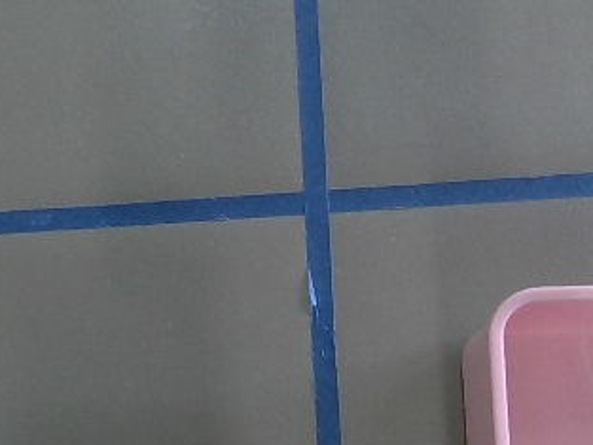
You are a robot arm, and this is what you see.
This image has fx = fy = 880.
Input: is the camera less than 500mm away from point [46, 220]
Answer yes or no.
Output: yes
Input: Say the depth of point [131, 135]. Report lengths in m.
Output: ~0.383m
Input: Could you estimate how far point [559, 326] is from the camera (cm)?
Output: ~36.5cm
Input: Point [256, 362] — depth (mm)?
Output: ~367mm
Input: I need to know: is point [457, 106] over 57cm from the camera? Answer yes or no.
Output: no
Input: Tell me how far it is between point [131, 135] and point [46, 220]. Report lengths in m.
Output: ~0.053m
